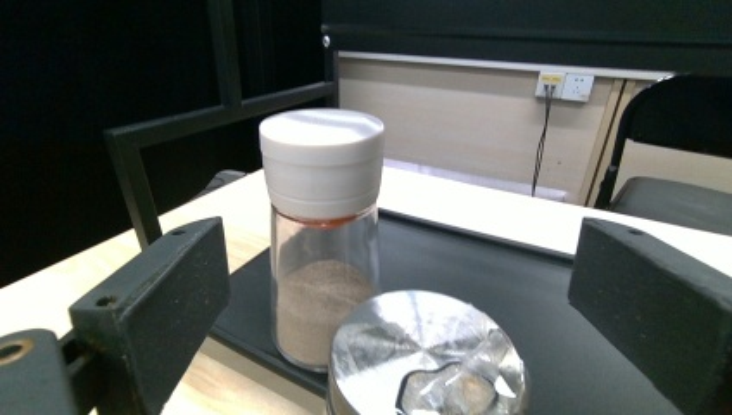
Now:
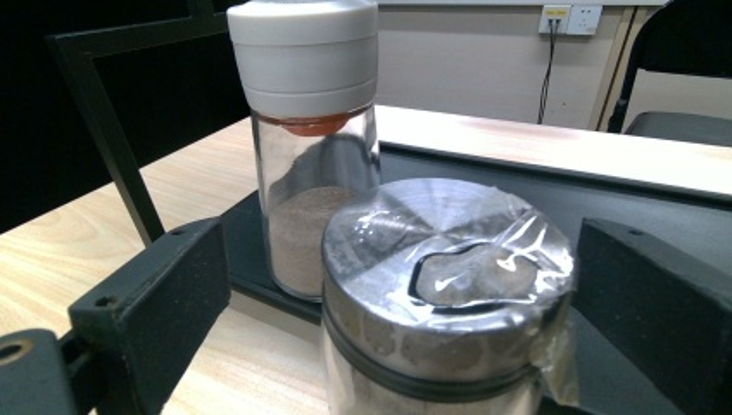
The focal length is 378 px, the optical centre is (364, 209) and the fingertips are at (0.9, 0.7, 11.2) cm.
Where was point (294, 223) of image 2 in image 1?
[299, 297]
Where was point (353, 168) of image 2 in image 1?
[354, 249]
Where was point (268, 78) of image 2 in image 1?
[290, 187]
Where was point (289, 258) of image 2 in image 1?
[292, 331]
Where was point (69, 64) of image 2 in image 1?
[120, 154]
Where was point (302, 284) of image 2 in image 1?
[303, 355]
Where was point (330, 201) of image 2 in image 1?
[333, 275]
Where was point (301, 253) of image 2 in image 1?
[304, 328]
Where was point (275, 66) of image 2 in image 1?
[297, 180]
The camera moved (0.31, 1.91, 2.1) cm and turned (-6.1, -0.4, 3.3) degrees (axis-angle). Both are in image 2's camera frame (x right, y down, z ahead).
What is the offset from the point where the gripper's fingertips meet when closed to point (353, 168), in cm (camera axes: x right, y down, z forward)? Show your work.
In image 1: (354, 249)
Lens distortion: small
Corrected for the turn = (354, 249) rotated by (6.1, 0.4, -3.3) degrees = (358, 209)
Shift in y = 209 - 168 = 41 px
Pixels from centre = 209 - 209 = 0 px
Depth = (focal length · move down - pixels from centre · move ahead) / shift = (378 · 1.91 - 0 · 2.1) / 41 = (721.98 - 0) / 41 = 721.98 / 41 = 17.6 cm
Right of the camera = (x - centre x) · depth / focal length = (353 - 364) · 17.6 / 378 = -0.5 cm
Down from the camera = (y - centre y) · depth / focal length = (168 - 209) · 17.6 / 378 = -1.9 cm
Offset = (right, down, depth) - fingertips = (-0.5, -1.9, 17.6) - (0.9, 0.7, 11.2) = (-1.4, -2.6, 6.4) cm
Would the fingertips close on that exact spot? no
